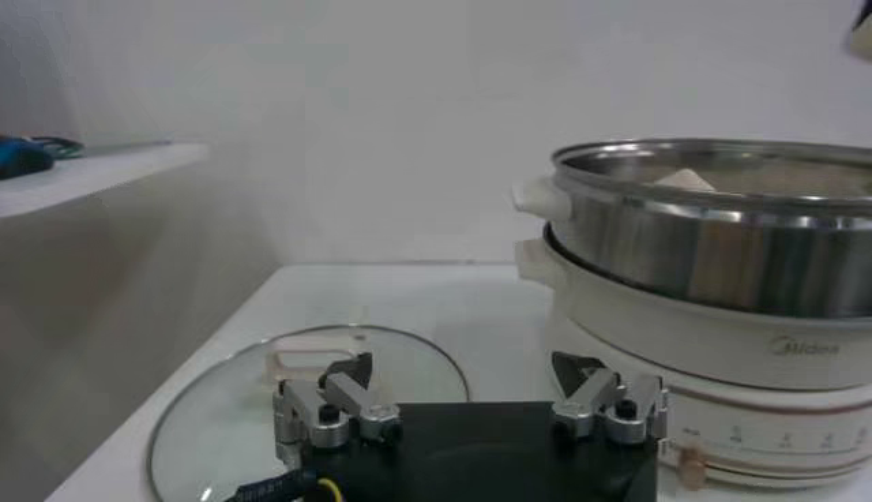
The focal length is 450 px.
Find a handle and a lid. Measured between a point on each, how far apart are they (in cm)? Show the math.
Handle: at (540, 199), depth ≈ 36.6 cm
Lid: at (210, 449), depth ≈ 37.3 cm
Gap across the image ≈ 34.4 cm
Depth gap = 37.3 - 36.6 = 0.7 cm
Total distance = √(gap across the image² + depth gap²) = √(34.4² + 0.7²) = 34.4 cm
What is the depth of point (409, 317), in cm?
59.0
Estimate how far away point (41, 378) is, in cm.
87.4
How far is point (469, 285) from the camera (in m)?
0.674
